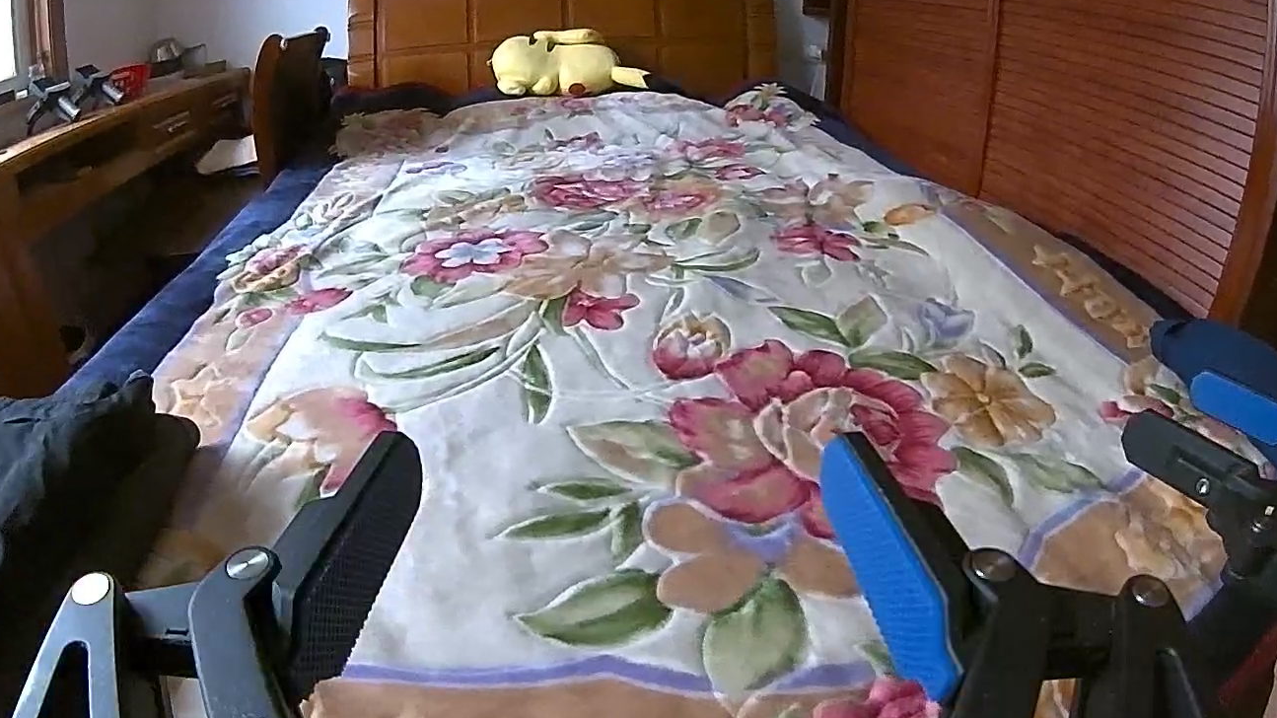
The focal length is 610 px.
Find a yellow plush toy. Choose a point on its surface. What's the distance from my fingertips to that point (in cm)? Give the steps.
Where the fingertips would meet: pixel (619, 442), depth ≈ 13.1 cm
Yellow plush toy: pixel (549, 60), depth ≈ 168.6 cm
Forward = object depth - fingertip depth = 168.6 - 13.1 = 155.5 cm
Right of the fingertips ≈ -20.6 cm
Down from the fingertips ≈ -68.7 cm
Distance = sqrt(forward^2 + right^2 + down^2) = sqrt(155.5^2 + (-20.6)^2 + (-68.7)^2) = 171.2 cm
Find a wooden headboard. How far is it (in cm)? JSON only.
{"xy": [692, 20], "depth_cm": 187.4}
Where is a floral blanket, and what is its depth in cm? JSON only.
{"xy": [621, 675], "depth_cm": 29.3}
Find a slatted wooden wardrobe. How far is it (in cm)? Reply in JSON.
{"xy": [1081, 20], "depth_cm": 75.4}
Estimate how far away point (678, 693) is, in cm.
28.0
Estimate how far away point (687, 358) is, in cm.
61.6
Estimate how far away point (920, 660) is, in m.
0.07
